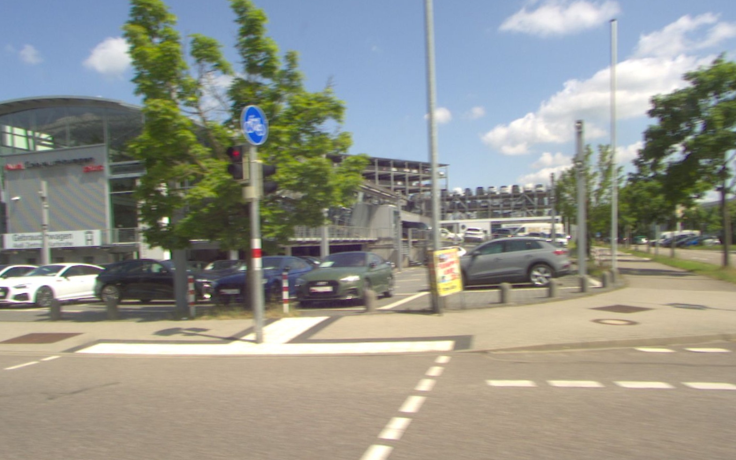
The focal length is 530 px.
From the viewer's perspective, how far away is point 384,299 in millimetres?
15608

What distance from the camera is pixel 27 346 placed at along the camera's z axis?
29.2 ft

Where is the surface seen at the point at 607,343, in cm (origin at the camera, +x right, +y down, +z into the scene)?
(358, 164, 789)

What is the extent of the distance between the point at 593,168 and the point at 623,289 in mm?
16837

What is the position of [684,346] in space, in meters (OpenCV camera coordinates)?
(4.79, 1.70, 8.04)

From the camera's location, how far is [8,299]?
50.7 ft

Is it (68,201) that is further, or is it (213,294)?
(68,201)

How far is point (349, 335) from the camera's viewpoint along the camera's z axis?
29.2 feet

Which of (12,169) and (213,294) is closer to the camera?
(213,294)

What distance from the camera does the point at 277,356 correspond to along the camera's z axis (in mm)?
7668

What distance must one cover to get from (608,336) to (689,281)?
485 inches

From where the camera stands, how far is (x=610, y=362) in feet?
22.3

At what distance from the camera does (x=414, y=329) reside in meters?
9.25

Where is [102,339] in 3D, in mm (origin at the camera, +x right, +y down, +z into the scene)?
(-4799, 1897, 9262)

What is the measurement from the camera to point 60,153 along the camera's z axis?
3557cm

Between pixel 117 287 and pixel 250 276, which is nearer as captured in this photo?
pixel 250 276

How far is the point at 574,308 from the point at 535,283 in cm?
519

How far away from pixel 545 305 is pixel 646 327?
313 centimetres

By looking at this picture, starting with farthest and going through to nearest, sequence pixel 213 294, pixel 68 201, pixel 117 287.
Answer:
1. pixel 68 201
2. pixel 117 287
3. pixel 213 294

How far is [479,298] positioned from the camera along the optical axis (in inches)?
562

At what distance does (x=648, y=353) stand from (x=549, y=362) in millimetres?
1620

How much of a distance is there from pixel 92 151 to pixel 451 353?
34.2 metres

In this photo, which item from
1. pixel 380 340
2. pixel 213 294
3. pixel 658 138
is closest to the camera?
pixel 380 340
